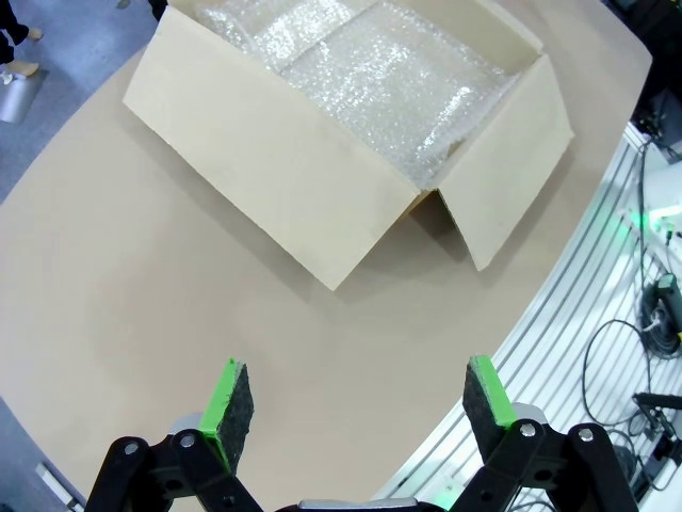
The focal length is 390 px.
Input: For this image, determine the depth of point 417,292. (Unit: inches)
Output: 16.2 in.
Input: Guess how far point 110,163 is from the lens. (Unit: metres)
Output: 0.396 m.
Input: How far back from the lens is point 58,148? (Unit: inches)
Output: 15.4 in.
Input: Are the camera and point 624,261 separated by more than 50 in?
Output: No.
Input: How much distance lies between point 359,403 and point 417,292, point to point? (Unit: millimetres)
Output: 133 mm.
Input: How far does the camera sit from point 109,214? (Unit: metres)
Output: 0.389 m.
